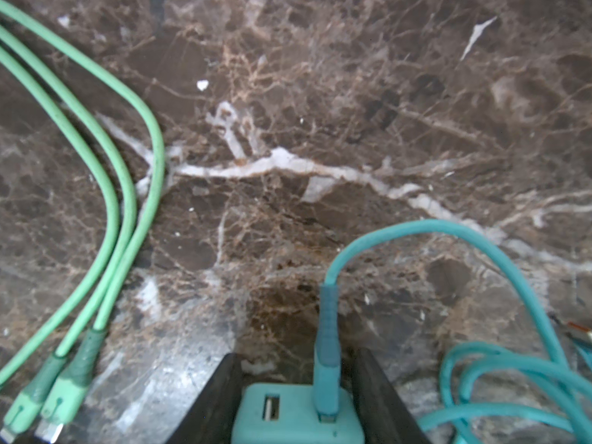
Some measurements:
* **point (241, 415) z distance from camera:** 8 cm
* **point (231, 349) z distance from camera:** 10 cm
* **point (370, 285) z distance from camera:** 10 cm
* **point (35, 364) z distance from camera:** 10 cm
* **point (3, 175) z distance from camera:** 10 cm
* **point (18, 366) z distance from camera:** 10 cm
